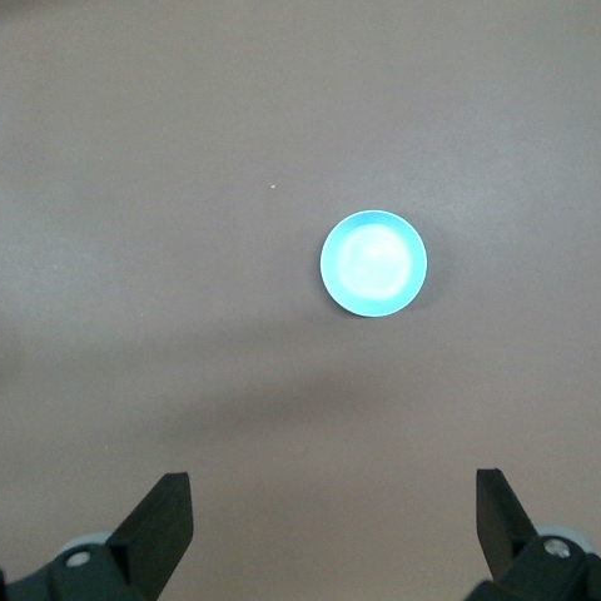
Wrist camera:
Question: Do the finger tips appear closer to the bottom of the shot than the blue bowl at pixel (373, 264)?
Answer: yes

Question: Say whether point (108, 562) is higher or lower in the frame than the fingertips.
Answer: lower

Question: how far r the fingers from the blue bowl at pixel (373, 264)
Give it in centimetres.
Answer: 43.5 cm

